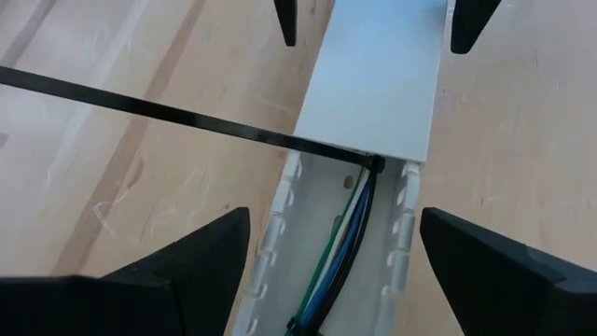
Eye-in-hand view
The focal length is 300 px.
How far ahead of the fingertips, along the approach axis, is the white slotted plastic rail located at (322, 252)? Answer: 3.8 cm
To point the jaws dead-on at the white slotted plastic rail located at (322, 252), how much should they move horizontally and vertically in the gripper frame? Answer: right by 0.1 cm, down by 3.9 cm
